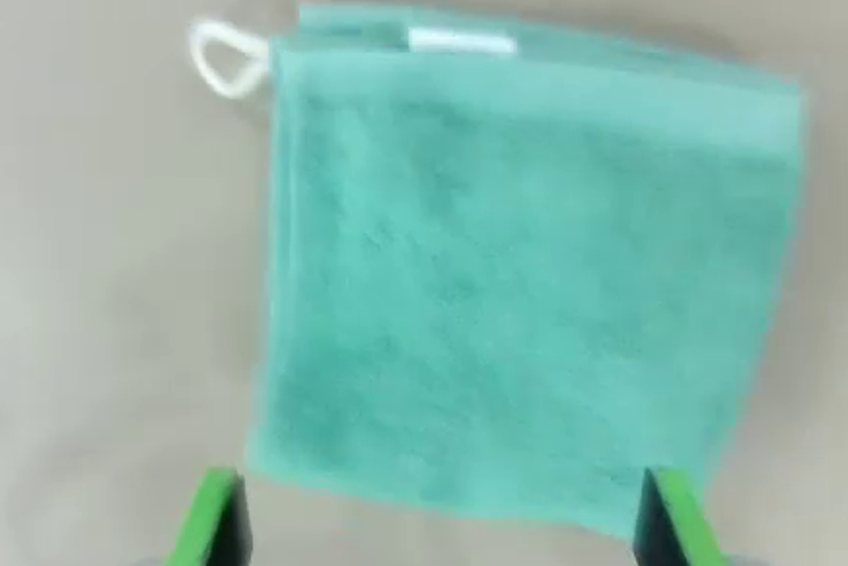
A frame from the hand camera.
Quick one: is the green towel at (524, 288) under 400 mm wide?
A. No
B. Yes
B.
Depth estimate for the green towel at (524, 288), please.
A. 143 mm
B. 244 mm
B.
